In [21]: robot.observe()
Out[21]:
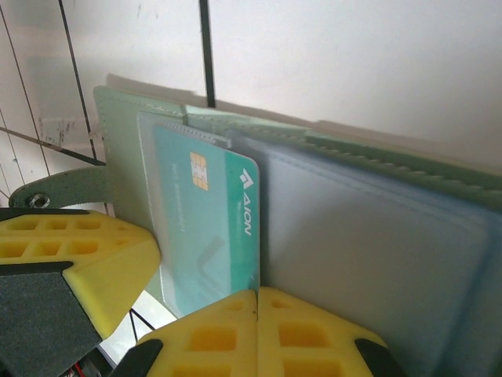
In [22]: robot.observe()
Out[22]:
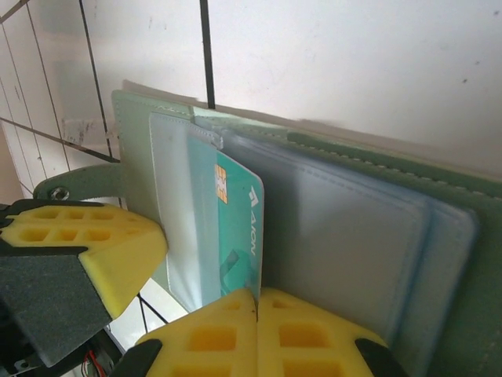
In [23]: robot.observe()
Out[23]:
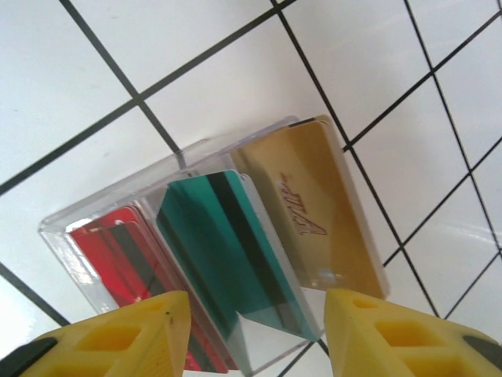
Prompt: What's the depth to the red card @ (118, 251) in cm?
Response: About 12.5 cm

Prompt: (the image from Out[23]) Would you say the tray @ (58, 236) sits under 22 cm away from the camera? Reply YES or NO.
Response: YES

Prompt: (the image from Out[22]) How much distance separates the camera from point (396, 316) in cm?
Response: About 6.9 cm

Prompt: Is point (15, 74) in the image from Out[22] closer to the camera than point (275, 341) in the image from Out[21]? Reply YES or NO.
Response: NO

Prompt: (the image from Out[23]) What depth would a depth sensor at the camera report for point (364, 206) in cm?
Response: About 22.9 cm

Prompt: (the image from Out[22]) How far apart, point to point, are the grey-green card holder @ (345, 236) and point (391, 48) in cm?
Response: About 4.1 cm

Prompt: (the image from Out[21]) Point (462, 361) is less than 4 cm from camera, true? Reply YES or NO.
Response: NO

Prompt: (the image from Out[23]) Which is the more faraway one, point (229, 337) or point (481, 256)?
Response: Point (481, 256)

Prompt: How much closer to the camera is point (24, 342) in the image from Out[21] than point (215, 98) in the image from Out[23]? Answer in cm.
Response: 6.8 cm

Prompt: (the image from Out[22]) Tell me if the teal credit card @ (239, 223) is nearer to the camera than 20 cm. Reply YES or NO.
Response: YES

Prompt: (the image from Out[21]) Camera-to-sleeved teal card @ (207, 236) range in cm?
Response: About 10.5 cm

